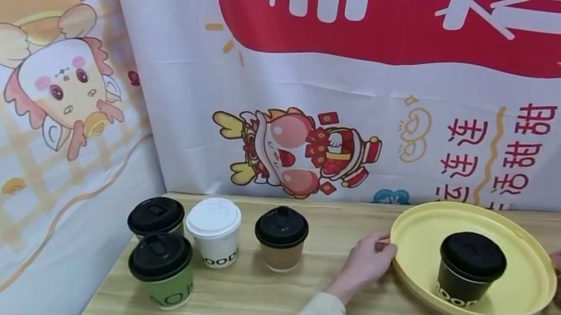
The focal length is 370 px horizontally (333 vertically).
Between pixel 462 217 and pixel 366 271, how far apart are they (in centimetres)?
25.6

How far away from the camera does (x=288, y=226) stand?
624 millimetres

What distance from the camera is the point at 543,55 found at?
56.6 cm

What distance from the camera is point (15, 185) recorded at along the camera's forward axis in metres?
0.52

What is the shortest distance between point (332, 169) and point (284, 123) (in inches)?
6.27

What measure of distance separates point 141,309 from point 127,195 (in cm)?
24.8

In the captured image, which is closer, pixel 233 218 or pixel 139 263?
pixel 139 263

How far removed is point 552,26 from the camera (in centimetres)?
53.7

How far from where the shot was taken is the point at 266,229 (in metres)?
0.62

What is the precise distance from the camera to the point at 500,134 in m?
0.67

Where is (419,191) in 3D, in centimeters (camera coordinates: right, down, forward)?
(31.0, 8.3, 81.4)

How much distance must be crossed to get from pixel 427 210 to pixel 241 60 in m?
0.46

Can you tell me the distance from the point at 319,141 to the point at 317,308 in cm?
35.1

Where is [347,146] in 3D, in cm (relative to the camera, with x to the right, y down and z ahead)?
(13.6, -2.4, 74.2)

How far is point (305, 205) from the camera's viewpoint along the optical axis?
0.83 meters

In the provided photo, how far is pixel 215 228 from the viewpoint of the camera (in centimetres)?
62.5

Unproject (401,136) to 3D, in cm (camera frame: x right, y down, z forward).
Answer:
(24.2, -4.7, 72.4)

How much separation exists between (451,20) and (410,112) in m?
0.19

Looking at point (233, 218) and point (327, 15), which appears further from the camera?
point (233, 218)

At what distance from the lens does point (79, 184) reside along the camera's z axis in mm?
633

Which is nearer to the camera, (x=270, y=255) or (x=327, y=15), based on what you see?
(x=327, y=15)
